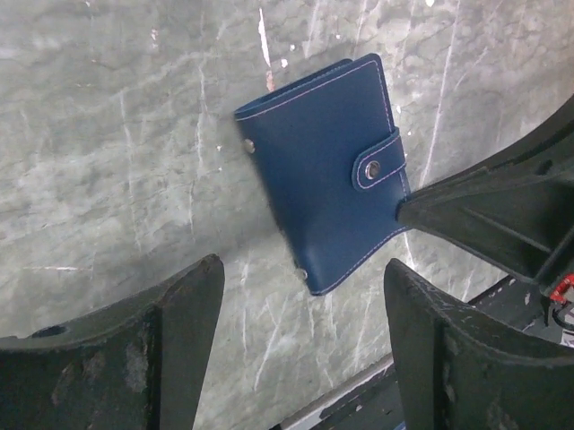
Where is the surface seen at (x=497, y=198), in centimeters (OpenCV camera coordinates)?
(10.5, -0.8, 18.4)

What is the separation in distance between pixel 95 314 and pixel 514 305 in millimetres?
370

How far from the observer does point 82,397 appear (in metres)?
0.064

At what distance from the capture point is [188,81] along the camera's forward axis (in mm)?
165

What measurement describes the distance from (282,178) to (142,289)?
0.257 ft

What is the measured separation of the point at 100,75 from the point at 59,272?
0.076 m

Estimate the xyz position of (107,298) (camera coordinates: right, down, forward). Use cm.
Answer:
(-7.3, 3.4, 16.4)

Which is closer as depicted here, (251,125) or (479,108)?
(251,125)

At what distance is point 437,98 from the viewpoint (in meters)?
0.244

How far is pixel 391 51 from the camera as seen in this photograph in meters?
0.218

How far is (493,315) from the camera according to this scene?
33.1cm

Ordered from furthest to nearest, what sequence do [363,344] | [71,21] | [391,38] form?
1. [363,344]
2. [391,38]
3. [71,21]

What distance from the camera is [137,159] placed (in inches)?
6.33

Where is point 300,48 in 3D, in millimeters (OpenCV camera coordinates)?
(7, -81, 189)

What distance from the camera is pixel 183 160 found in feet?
0.557

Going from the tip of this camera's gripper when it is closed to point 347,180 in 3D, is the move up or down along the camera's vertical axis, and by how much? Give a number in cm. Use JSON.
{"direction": "up", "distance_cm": 3.6}

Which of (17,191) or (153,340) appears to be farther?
(17,191)

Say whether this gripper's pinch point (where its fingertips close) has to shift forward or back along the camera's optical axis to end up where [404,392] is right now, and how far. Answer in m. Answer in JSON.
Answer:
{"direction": "back", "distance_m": 0.039}

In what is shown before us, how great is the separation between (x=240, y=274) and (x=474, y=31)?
223mm

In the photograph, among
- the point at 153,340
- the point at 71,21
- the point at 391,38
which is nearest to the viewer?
the point at 153,340

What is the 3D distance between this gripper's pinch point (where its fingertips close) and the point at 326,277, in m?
0.059

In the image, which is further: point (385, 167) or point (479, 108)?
point (479, 108)

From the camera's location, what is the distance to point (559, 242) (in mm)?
172

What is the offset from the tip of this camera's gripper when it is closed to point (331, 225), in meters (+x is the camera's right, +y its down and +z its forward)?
(0.017, -0.013, 0.050)

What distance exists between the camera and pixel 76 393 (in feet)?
0.204

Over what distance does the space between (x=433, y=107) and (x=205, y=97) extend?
15.1 cm

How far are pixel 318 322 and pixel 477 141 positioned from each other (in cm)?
17.6
